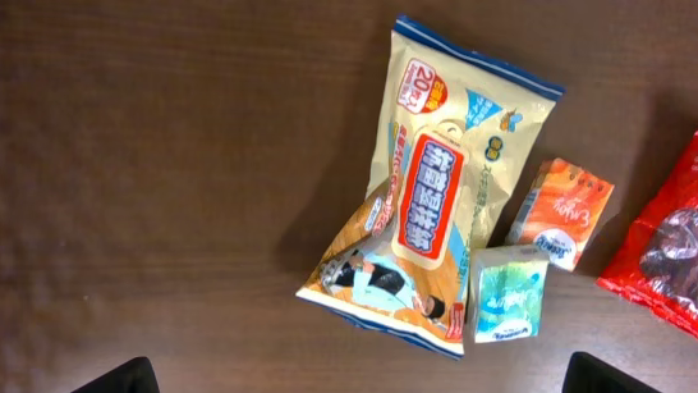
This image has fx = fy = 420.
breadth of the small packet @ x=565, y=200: 57 mm
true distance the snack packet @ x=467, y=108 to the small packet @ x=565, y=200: 104 mm
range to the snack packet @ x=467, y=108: 303 mm
